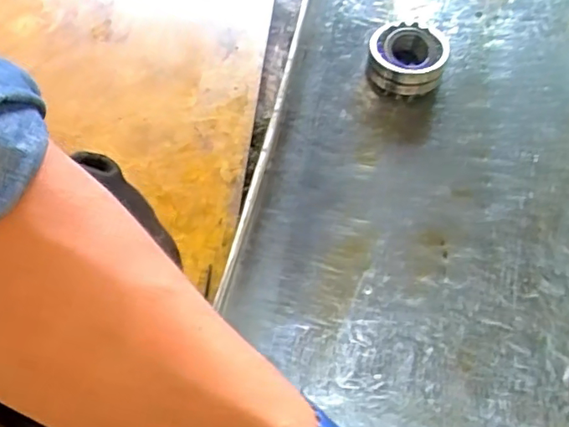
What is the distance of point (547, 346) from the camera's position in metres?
0.697

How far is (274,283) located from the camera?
0.713m

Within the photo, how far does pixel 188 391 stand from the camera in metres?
0.215

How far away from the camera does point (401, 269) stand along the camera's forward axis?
74.7 centimetres

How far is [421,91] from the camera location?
0.876m

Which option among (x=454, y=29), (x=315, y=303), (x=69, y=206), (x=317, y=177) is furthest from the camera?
(x=454, y=29)

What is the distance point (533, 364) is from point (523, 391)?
3.9cm

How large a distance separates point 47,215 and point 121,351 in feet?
0.192

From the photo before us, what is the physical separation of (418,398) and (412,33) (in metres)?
0.534

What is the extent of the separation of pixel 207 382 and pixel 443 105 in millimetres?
775

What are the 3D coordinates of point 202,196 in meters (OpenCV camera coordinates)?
(-0.132, -0.028, 0.909)

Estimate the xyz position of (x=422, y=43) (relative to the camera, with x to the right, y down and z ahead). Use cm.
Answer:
(21.2, -26.1, 86.8)

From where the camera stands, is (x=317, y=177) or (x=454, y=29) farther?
(x=454, y=29)

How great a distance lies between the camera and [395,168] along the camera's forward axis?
0.813 meters

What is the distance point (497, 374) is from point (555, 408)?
0.070 metres

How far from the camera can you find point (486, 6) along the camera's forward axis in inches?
40.14

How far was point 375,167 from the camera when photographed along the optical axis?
80.6 cm

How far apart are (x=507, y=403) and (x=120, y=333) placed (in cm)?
57.3

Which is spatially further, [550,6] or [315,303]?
[550,6]

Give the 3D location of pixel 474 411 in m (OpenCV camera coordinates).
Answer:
(0.218, 0.228, 0.651)

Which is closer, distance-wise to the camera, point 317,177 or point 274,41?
point 317,177

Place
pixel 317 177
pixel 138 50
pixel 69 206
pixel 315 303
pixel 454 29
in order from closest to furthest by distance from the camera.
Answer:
pixel 69 206
pixel 315 303
pixel 317 177
pixel 454 29
pixel 138 50

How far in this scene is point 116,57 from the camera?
106.9 cm
